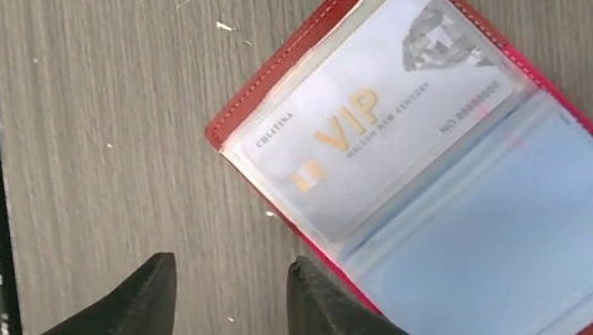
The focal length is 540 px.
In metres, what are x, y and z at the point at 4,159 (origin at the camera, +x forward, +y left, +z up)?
(0.241, 0.138, 0.004)

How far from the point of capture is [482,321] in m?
0.199

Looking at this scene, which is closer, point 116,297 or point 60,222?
point 116,297

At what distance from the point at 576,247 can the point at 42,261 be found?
221 millimetres

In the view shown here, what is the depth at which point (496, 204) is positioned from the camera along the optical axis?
0.648ft

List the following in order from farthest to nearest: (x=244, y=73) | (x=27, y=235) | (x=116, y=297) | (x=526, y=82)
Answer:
(x=27, y=235)
(x=244, y=73)
(x=526, y=82)
(x=116, y=297)

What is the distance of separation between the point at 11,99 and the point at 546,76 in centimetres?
22.3

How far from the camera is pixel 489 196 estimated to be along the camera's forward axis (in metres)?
0.198

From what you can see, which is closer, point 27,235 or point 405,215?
point 405,215

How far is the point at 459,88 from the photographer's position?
7.82 inches

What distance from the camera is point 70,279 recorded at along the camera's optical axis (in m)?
0.238

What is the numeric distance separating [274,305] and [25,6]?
17.4 cm

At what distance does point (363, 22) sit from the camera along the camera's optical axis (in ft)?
0.659

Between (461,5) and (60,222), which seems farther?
(60,222)

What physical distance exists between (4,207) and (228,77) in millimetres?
127

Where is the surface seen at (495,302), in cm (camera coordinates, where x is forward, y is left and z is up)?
(19.8, -7.1, -4.9)

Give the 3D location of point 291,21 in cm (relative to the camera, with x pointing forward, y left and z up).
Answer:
(21.6, 0.3, 5.7)

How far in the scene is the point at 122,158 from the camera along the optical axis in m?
0.231

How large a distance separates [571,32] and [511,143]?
0.044m

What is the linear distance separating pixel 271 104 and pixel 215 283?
8.0 cm

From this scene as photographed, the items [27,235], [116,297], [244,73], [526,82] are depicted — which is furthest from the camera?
[27,235]

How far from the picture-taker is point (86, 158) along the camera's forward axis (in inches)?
9.22

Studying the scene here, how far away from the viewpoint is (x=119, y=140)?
0.231 metres
